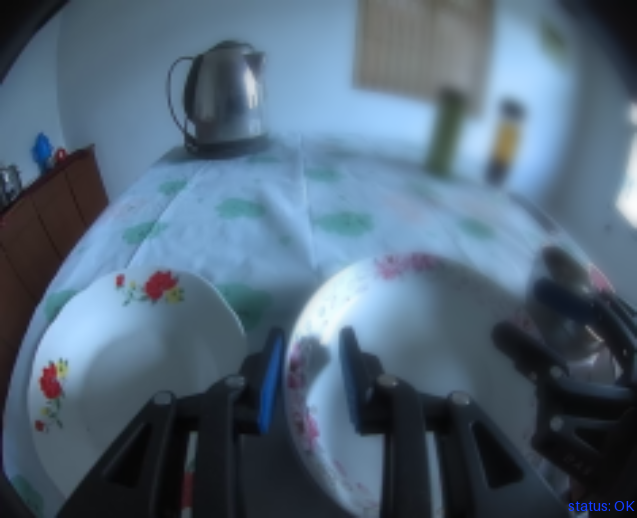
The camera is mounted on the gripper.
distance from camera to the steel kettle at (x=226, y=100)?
351 millimeters
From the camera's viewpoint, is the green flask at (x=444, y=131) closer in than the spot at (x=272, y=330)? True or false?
False
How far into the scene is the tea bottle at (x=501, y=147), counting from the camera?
341 millimeters
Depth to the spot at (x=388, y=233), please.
245 millimeters
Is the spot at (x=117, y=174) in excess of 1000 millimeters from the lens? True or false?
True
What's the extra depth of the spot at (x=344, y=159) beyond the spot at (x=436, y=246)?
167 millimeters
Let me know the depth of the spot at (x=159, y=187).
318 millimeters
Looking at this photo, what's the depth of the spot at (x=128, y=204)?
283 millimeters
